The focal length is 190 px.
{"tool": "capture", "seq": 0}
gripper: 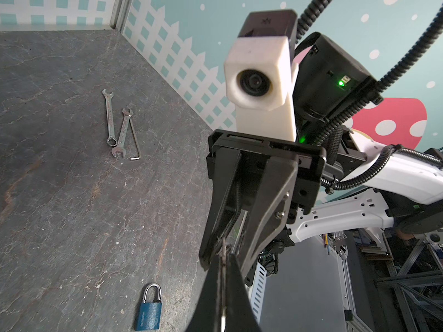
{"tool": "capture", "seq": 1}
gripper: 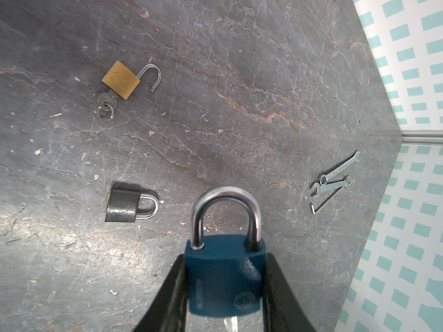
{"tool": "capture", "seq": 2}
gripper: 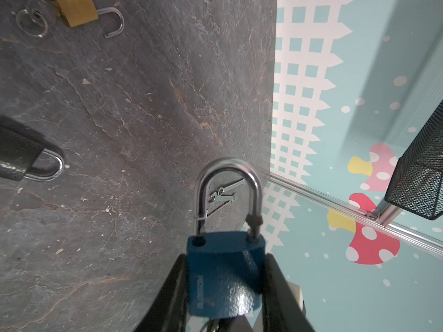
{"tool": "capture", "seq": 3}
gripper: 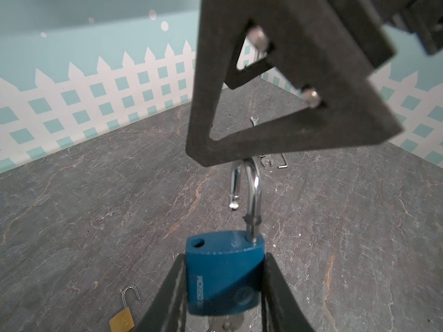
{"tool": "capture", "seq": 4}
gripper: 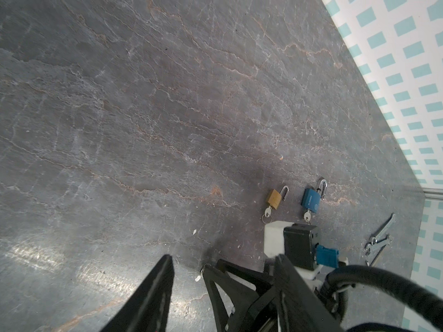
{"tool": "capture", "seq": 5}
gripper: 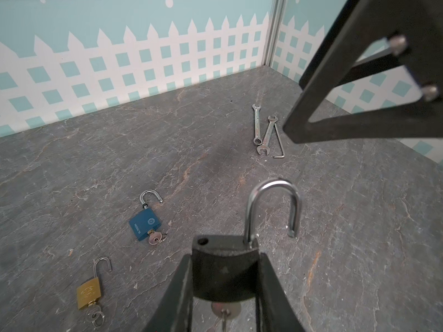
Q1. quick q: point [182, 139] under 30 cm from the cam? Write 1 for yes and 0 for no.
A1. 0

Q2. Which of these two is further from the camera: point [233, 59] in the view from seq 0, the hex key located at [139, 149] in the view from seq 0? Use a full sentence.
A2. Of the pair point [233, 59] in the view from seq 0 and the hex key located at [139, 149] in the view from seq 0, the one farther out is the hex key located at [139, 149] in the view from seq 0.

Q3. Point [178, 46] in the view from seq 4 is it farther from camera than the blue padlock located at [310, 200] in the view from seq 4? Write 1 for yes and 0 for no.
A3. 0

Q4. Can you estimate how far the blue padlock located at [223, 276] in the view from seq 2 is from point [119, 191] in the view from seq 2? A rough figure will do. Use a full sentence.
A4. The distance from point [119, 191] in the view from seq 2 to the blue padlock located at [223, 276] in the view from seq 2 is 20 cm.

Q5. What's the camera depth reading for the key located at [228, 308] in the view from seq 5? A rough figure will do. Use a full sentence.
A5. The distance between the lens and the key located at [228, 308] in the view from seq 5 is 9 cm.

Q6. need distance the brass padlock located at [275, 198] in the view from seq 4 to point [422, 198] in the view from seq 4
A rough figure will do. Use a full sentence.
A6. The actual distance between the brass padlock located at [275, 198] in the view from seq 4 and point [422, 198] in the view from seq 4 is close to 76 cm.

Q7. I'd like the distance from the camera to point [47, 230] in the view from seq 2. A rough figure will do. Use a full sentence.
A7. By my estimate, point [47, 230] in the view from seq 2 is 18 cm from the camera.

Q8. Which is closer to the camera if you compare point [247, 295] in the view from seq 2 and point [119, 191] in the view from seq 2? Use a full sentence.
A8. Between point [247, 295] in the view from seq 2 and point [119, 191] in the view from seq 2, the lens is nearest to point [247, 295] in the view from seq 2.

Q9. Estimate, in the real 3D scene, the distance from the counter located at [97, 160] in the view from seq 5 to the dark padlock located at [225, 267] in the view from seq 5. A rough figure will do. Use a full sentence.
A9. The counter located at [97, 160] in the view from seq 5 and the dark padlock located at [225, 267] in the view from seq 5 are 40 cm apart.

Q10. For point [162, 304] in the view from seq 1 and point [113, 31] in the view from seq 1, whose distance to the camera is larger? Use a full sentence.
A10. Of the two, point [162, 304] in the view from seq 1 and point [113, 31] in the view from seq 1, the farther is point [113, 31] in the view from seq 1.

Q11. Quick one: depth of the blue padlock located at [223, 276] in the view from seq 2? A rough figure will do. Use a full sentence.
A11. Along the camera's viewing axis, the blue padlock located at [223, 276] in the view from seq 2 is 9 cm out.

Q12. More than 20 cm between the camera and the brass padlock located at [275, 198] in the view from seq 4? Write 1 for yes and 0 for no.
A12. 1

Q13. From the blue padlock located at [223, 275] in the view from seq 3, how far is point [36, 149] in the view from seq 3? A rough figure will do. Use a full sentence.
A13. The actual distance between the blue padlock located at [223, 275] in the view from seq 3 and point [36, 149] in the view from seq 3 is close to 59 cm.

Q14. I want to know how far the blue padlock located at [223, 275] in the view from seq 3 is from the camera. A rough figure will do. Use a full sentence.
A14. The distance between the camera and the blue padlock located at [223, 275] in the view from seq 3 comes out to 8 cm.

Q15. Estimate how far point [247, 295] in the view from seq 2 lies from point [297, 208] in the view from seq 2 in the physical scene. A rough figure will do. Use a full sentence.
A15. Measured in 3D, the distance from point [297, 208] in the view from seq 2 to point [247, 295] in the view from seq 2 is 78 cm.

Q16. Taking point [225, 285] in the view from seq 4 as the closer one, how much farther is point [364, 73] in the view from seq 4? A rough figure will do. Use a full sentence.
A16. Relative to the camera, point [364, 73] in the view from seq 4 is deeper than point [225, 285] in the view from seq 4 by 30 cm.

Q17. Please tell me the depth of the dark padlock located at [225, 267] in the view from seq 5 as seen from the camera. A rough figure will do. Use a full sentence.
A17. The dark padlock located at [225, 267] in the view from seq 5 has a depth from the camera of 8 cm.

